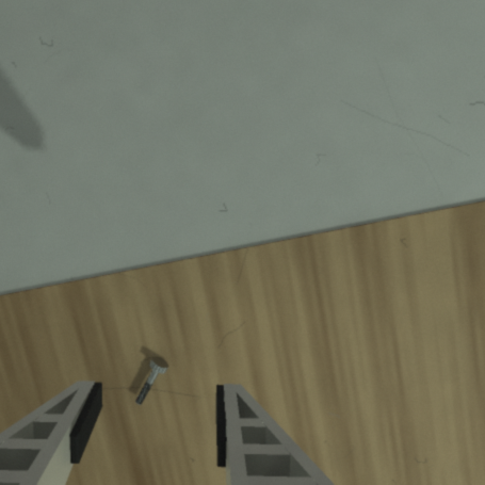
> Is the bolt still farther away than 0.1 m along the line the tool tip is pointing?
No.
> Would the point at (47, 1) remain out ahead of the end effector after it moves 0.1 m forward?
No.
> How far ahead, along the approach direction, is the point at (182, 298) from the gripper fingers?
Roughly 0.071 m.
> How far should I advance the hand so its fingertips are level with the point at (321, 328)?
Roughly 0.071 m.
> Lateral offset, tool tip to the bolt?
Left: 0.008 m.
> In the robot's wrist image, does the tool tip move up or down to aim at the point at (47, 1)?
Up.
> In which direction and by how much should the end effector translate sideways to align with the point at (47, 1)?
Left: 0.044 m.
